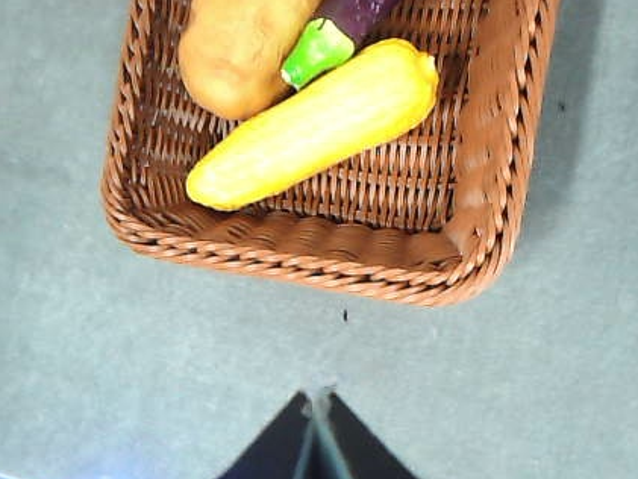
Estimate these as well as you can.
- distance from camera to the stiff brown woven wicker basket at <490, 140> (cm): 29.9
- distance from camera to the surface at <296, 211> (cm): 35.8
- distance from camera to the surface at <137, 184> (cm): 33.3
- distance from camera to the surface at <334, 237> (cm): 32.8
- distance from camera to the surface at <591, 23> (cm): 33.8
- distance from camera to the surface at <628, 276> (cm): 32.3
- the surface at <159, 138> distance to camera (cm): 34.5
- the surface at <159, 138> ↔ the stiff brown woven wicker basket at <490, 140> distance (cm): 16.1
